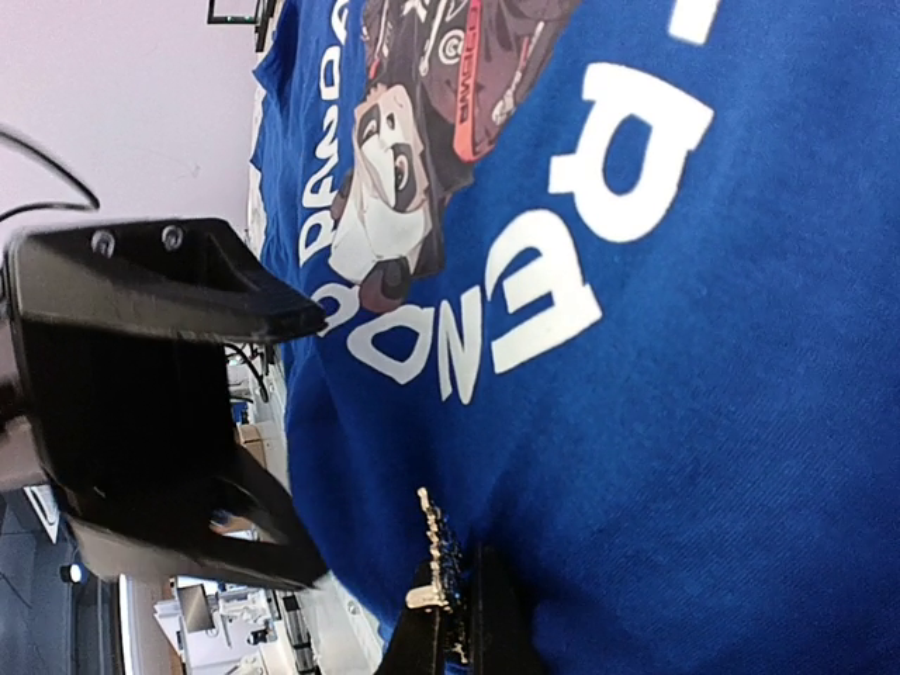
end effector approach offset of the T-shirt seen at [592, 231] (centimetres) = 2.0
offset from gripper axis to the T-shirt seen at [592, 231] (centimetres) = 2.6 right and 6.8 up
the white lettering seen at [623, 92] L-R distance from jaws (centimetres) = 3.0 right
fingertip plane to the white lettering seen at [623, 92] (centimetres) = 2.0
